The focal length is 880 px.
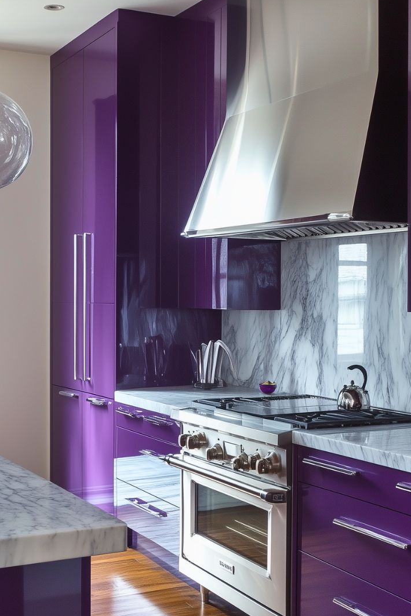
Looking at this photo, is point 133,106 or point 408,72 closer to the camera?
point 408,72

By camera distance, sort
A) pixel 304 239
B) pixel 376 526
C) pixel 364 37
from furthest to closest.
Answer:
pixel 304 239, pixel 364 37, pixel 376 526

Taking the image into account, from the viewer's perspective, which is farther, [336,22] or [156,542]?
[156,542]

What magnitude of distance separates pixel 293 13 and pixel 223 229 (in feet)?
3.09

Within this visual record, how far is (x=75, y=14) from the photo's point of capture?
4.61 metres

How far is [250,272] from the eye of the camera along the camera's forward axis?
13.8ft

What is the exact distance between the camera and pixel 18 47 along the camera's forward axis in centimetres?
522

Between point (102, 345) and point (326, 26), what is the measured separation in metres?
2.01

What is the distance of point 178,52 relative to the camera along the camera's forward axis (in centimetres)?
457

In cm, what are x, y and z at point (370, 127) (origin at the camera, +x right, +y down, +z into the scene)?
(59, -65, 316)

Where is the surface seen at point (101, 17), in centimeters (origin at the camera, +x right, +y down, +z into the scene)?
(-55, -153, 465)

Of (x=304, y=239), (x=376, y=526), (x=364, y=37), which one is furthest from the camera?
(x=304, y=239)

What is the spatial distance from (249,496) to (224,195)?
136cm

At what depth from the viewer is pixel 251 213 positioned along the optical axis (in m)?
3.62

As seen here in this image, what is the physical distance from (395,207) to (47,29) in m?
2.57

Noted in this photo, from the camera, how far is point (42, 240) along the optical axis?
17.6ft

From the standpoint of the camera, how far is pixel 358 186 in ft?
10.2

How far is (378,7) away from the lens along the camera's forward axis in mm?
3227

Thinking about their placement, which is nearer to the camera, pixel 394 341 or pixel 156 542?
pixel 394 341

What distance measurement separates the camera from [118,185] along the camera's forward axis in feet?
14.7

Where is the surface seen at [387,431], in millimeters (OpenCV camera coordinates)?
(617, 419, 2987)

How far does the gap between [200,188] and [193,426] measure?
48.7 inches

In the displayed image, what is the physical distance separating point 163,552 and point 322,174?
203cm
